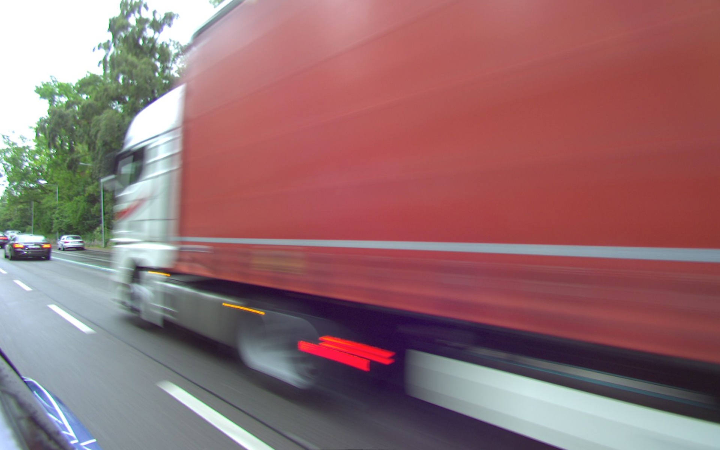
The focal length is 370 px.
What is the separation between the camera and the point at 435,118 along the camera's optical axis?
7.70ft

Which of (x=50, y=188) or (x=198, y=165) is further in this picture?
(x=50, y=188)

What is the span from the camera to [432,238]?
87.0 inches

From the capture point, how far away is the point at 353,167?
111 inches

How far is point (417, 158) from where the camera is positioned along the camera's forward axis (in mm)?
2445

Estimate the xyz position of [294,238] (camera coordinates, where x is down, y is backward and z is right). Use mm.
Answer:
(117, -3089, -498)

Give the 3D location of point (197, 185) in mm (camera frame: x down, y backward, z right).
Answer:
(-464, -4598, -1933)

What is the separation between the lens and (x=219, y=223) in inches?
195

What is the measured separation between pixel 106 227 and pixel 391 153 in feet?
157

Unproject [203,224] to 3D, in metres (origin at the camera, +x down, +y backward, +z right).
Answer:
(0.01, -4.47, -1.80)

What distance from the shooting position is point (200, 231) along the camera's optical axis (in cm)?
449

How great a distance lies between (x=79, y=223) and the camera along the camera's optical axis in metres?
44.5

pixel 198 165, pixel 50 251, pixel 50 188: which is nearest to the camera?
pixel 198 165

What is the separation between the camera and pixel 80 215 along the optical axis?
43.1 metres

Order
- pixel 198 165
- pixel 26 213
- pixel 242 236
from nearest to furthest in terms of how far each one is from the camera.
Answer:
1. pixel 242 236
2. pixel 198 165
3. pixel 26 213

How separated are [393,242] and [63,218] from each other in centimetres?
5857

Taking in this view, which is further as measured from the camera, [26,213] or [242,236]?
[26,213]

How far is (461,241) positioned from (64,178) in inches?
2759

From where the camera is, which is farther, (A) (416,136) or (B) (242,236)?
(B) (242,236)

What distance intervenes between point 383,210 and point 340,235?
0.37 metres

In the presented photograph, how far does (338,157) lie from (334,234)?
59 cm

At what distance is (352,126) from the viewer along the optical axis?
2848mm

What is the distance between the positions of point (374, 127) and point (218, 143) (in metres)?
2.29
